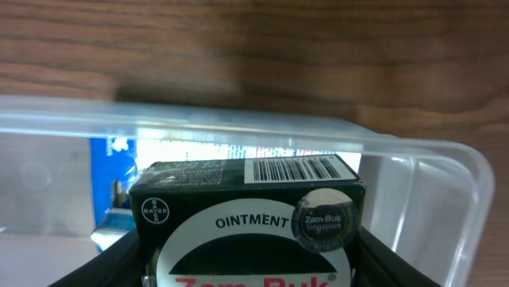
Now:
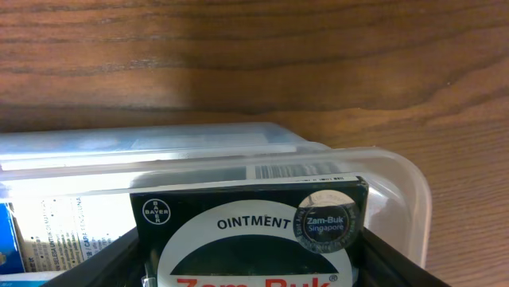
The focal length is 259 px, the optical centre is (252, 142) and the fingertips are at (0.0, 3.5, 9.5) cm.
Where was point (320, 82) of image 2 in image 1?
[386, 82]
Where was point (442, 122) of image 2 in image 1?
[493, 129]
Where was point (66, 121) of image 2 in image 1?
[170, 95]
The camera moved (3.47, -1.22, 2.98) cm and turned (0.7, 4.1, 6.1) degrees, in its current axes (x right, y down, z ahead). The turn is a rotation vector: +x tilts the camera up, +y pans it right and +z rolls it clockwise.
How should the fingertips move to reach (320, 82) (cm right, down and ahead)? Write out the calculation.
Same point in image 1: (386, 82)
Lens distortion: small
Without the rotation = (386, 82) rotated by (-0.7, -4.1, -6.1) degrees = (356, 75)
Disparity in x = 356 − 320 = 36 px
Pixels from centre = 356 − 252 = 104 px
Depth = (focal length × move right − pixels from centre × move ahead) / disparity = (259 × 3.47 − 104 × 2.98) / 36 = (898.73 − 309.92) / 36 = 588.81 / 36 = 16.4 cm
Right of the camera = (x − centre x) × depth / focal length = (320 − 252) × 16.4 / 259 = 4.3 cm
Down from the camera = (y − centre y) × depth / focal length = (82 − 142) × 16.4 / 259 = -3.8 cm
Offset = (right, down, depth) − fingertips = (4.3, -3.8, 16.4) − (0.0, 3.5, 9.5) = (4.3, -7.3, 6.9) cm
Between the fingers? no
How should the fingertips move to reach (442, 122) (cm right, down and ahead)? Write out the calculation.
Same point in image 1: (493, 129)
Lens distortion: small, but there's too little parallax to triangulate reliably
Estimated depth ≈ 17.7 cm
Right of the camera ≈ 13.2 cm
Down from the camera ≈ -1.4 cm
Offset = (right, down, depth) − fingertips = (13.2, -1.4, 17.7) − (0.0, 3.5, 9.5) = (13.2, -4.9, 8.2) cm
Between the fingers? no
